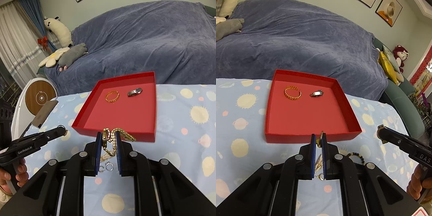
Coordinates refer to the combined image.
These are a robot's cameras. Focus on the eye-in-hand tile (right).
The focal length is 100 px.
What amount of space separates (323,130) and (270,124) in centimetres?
14.1

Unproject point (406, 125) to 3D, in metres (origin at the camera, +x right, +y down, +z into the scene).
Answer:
(0.825, 0.163, 0.768)

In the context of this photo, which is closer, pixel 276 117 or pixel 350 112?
pixel 276 117

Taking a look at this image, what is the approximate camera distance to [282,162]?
0.181 m

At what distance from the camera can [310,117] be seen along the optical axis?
292mm

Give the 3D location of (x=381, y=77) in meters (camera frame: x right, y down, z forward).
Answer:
(0.703, -0.368, 1.076)

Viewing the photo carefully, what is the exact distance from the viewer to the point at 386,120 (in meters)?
0.473

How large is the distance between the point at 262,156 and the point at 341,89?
32.4 cm

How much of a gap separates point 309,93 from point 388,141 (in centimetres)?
29.3

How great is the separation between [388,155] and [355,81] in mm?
746

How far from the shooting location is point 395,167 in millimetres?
288

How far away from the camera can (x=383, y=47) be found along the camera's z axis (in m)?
1.329

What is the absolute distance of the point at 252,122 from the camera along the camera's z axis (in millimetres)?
207

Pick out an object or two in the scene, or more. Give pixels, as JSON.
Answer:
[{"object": "small gold ring", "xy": [320, 136]}, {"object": "spotted table", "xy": [219, 116]}, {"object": "gold chain ring", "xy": [293, 93]}, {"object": "red cardboard box", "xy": [307, 141]}, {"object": "silver ring", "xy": [316, 93]}]

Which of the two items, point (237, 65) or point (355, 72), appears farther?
point (355, 72)

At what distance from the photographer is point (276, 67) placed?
2.119 ft

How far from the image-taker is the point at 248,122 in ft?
0.657

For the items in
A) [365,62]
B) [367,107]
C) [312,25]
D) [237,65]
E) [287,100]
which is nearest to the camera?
[287,100]
